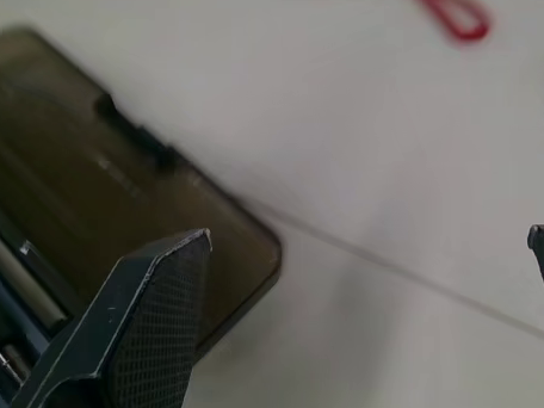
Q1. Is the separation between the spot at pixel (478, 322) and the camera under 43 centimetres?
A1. Yes

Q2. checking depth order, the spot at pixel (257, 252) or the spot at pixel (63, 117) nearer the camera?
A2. The spot at pixel (257, 252)

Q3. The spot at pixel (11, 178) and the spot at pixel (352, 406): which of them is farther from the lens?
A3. The spot at pixel (11, 178)

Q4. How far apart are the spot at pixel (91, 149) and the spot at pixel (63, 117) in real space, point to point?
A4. ~2.7 centimetres

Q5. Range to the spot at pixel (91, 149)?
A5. ~23.4 centimetres

